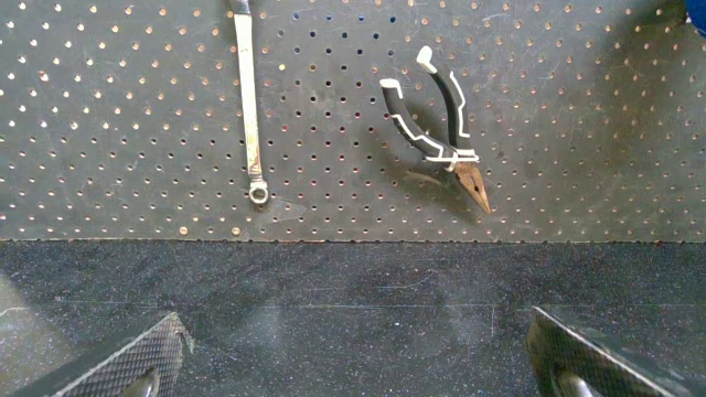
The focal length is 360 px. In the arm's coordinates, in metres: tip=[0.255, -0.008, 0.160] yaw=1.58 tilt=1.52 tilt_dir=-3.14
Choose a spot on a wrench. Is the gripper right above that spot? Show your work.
Wrench: pixel (248, 100)
Spot straight below the gripper: below the picture
Error right in the picture ~ -0.096 m
Error up in the picture ~ 0.234 m
Picture right, in the arm's axes = (cos(yaw), sin(yaw)) = (cos(1.58), sin(1.58)) = (-0.009, 1.000)
Picture up, in the arm's axes = (-sin(yaw), cos(yaw)) = (-1.000, -0.009)
Move = error right * picture right + error up * picture up = -0.096 * (-0.009, 1.000) + 0.234 * (-1.000, -0.009) = (-0.233, -0.098) m
New position = tip + move = (0.255, -0.008) + (-0.233, -0.098) = (0.022, -0.106) m
Length of the move = sqrt((-0.233)**2 + (-0.098)**2) = 0.253 m
Lined up (within 0.02 m)? 0.253 >= 0.02, so no
